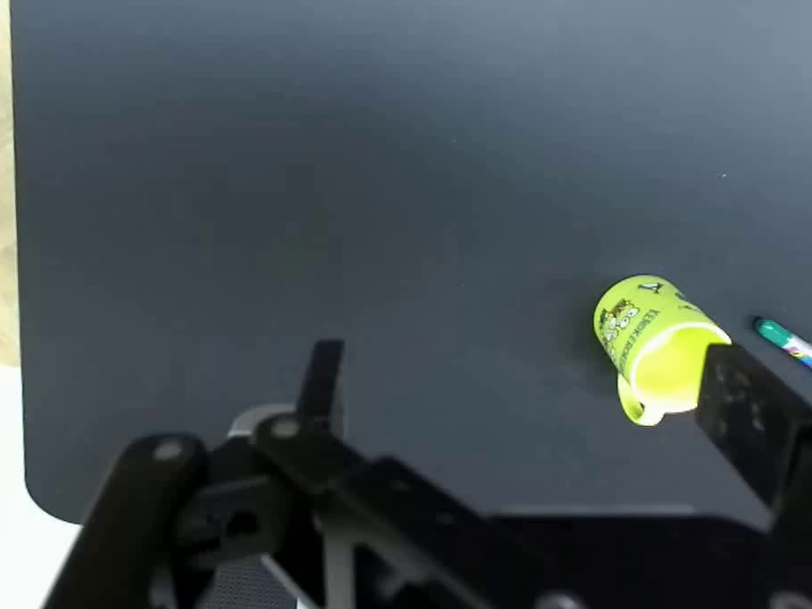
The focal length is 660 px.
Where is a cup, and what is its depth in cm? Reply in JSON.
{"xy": [657, 334], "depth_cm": 52.0}
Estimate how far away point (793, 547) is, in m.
0.079
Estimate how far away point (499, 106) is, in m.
0.533
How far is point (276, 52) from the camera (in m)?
0.503
